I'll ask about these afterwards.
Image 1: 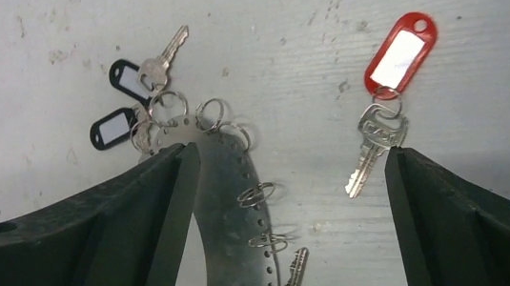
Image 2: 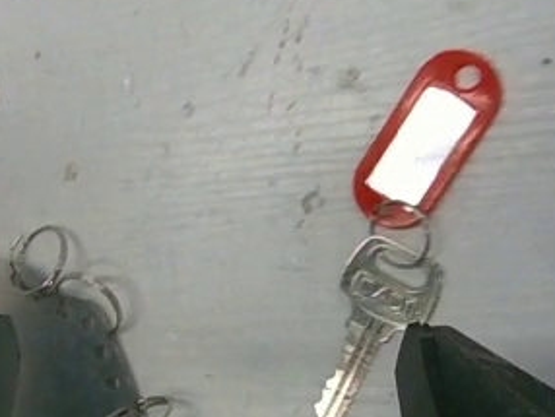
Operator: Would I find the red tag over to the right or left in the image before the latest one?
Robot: Right.
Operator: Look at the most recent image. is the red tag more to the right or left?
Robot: Right.
